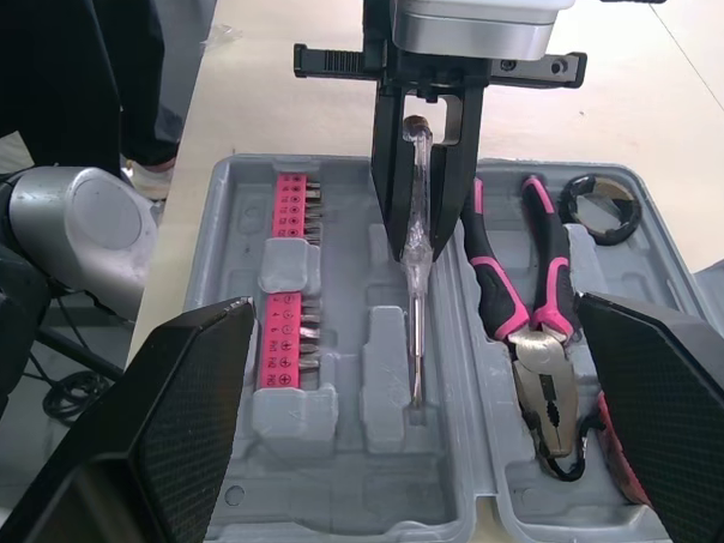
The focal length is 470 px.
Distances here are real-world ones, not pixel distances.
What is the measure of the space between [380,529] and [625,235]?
0.204 m

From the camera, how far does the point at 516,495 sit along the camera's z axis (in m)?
0.186

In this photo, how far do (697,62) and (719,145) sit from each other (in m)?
0.116

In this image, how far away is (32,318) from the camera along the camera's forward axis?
299mm

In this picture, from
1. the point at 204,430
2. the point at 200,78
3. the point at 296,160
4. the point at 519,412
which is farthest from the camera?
the point at 200,78

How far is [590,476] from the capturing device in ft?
0.630

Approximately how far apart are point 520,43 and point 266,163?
0.178 m

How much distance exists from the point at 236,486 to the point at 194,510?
0.417ft

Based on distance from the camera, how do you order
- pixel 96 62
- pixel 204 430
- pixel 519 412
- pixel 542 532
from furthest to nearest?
1. pixel 96 62
2. pixel 519 412
3. pixel 542 532
4. pixel 204 430

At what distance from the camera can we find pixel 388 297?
23.2cm

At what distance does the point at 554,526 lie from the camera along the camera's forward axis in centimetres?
17.4

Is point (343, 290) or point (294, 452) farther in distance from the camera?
point (343, 290)

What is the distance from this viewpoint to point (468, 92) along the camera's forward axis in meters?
0.174

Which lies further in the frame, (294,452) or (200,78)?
(200,78)

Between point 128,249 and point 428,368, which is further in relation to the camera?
point 128,249

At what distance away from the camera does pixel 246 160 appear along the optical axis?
26.8cm

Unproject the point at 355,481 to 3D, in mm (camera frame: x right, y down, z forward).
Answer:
(-3, 83, 185)

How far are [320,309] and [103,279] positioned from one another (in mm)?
214

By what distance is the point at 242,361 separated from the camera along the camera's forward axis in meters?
0.094

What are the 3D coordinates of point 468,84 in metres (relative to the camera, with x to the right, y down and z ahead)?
(0.039, -0.068, 0.169)

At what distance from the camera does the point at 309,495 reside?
183 millimetres

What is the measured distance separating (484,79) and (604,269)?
0.142m

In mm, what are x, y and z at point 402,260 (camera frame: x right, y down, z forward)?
(18, -5, 207)
